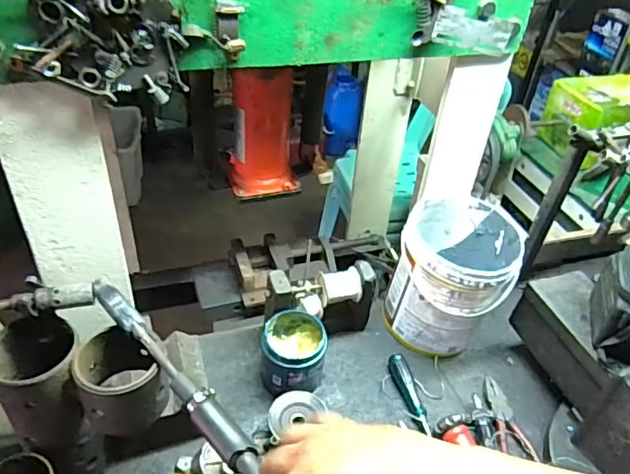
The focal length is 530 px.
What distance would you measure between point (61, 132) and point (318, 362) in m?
0.47

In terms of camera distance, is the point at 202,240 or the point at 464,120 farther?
the point at 202,240

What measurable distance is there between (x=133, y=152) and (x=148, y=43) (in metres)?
1.91

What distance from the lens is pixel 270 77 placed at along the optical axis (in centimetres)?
86.9

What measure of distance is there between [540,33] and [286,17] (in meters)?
1.55

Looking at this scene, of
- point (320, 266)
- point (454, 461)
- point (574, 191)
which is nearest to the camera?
point (454, 461)

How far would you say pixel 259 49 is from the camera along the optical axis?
27.48 inches

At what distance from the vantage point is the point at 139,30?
0.63 m

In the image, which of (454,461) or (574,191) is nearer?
(454,461)

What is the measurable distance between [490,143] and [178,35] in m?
0.71

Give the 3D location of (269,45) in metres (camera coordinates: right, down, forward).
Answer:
(-0.059, -0.252, 0.702)

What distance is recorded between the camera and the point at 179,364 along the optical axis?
2.361 ft

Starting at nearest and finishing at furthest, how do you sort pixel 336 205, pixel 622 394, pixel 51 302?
pixel 51 302
pixel 622 394
pixel 336 205

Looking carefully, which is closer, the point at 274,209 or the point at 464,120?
the point at 464,120

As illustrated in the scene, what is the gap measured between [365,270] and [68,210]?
45.0 centimetres

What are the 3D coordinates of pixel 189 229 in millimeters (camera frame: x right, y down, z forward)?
(-578, -34, 2459)

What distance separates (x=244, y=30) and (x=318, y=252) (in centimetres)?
61.0

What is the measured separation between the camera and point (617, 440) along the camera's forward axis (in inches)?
25.78

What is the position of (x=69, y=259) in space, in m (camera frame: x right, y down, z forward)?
(-0.383, 0.035, 0.835)

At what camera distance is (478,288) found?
0.75 metres

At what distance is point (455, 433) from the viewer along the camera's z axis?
0.72 m

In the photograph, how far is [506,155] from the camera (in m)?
1.20

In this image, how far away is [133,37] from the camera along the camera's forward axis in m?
0.64
